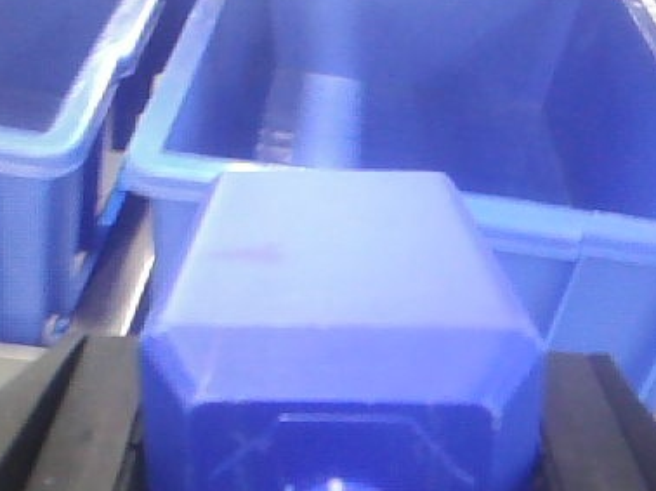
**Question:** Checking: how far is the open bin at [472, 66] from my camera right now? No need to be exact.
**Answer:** 873 millimeters

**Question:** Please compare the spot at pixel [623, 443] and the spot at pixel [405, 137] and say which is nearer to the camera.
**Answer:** the spot at pixel [623, 443]

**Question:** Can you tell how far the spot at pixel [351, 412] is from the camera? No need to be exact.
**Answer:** 82 millimeters

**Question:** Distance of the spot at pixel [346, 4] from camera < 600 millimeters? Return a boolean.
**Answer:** false

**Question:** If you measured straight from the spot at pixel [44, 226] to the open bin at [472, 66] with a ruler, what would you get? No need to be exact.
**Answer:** 535 millimeters

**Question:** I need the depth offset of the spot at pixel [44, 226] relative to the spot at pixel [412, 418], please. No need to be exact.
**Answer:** 383 millimeters

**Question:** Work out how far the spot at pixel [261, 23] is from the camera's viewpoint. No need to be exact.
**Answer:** 766 millimeters

